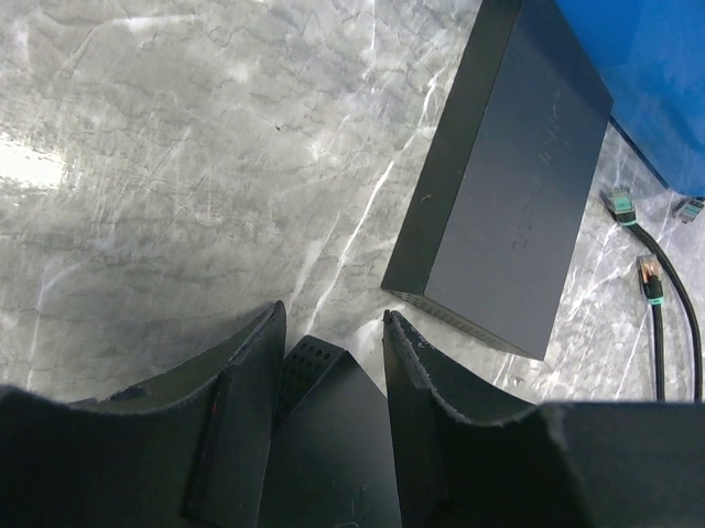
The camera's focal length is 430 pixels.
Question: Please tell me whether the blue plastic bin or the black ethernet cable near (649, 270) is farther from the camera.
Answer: The black ethernet cable

